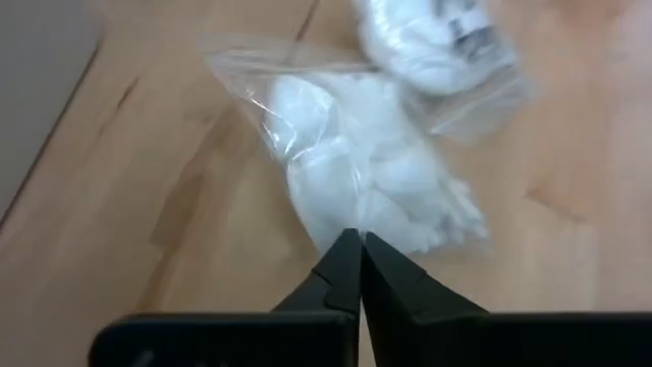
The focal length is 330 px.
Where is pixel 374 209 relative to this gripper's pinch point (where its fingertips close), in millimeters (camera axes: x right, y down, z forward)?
(7, -10, 17)

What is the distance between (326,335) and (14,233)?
13.2 centimetres

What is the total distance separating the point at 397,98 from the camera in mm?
145

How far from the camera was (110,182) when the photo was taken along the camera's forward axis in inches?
4.83

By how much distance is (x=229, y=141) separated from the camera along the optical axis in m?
0.137

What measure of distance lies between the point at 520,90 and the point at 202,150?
16.3 centimetres

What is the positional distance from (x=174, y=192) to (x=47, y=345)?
62 millimetres

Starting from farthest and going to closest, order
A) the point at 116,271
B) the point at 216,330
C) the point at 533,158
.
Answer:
the point at 533,158 → the point at 116,271 → the point at 216,330

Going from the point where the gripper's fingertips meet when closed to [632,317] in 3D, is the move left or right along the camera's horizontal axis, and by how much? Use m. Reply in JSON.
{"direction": "right", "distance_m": 0.023}

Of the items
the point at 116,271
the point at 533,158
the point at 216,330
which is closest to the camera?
the point at 216,330

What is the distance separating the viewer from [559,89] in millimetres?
187

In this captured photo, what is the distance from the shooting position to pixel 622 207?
17.5 centimetres

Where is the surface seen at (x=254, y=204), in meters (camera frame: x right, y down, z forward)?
(-0.030, 0.007, 0.133)

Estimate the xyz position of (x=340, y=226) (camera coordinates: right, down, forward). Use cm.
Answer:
(0.4, 1.5, 12.2)

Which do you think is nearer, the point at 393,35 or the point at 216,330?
the point at 216,330

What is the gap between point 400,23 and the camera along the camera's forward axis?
138mm

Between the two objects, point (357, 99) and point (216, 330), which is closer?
point (216, 330)

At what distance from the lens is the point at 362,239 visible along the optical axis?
10.0 centimetres

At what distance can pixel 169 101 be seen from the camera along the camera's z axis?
13.6 cm

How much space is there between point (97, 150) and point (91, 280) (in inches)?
1.90

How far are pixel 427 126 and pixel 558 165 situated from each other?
8.0cm

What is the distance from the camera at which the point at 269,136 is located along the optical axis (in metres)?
0.133

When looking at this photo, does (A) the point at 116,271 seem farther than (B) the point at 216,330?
Yes

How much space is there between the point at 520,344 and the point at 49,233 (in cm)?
14.2

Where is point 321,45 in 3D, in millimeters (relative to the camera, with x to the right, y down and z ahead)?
(-4, -68, 159)

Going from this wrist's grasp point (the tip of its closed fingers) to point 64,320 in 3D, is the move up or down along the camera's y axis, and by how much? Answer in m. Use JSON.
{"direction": "down", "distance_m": 0.026}

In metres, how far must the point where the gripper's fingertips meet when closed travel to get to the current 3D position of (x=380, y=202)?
0.025
